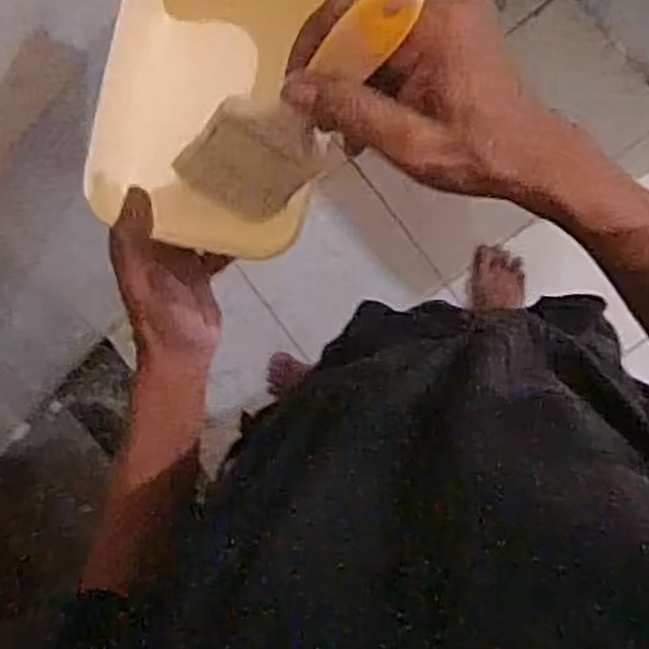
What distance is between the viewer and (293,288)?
142.3 cm

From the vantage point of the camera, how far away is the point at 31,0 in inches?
19.82

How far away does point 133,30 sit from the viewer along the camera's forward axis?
453 mm

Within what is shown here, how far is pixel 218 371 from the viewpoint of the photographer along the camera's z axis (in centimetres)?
143.2

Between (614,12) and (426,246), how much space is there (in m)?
0.477

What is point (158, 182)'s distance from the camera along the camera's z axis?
1.703 ft

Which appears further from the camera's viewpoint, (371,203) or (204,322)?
(371,203)

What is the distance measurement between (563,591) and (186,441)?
0.831ft

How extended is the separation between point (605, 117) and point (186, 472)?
113.9cm

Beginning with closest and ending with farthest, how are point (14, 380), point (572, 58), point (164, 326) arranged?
1. point (164, 326)
2. point (14, 380)
3. point (572, 58)

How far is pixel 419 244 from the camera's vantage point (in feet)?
4.536

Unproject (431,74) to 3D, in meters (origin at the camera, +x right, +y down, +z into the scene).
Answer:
(0.043, -0.101, 0.311)

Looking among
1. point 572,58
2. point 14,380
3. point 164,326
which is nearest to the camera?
point 164,326

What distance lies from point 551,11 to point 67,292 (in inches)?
39.43

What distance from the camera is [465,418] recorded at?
52.1cm

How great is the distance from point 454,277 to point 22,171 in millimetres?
882

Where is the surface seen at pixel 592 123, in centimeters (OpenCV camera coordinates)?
(47.8, -35.9, 138.4)

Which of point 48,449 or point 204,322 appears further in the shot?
point 48,449

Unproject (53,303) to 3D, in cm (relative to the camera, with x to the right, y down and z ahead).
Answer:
(-26.8, -2.0, 73.8)

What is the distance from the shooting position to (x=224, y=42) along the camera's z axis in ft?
1.697

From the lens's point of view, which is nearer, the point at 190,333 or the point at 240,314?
the point at 190,333

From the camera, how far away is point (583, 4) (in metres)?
1.277

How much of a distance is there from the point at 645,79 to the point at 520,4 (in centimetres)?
24.8
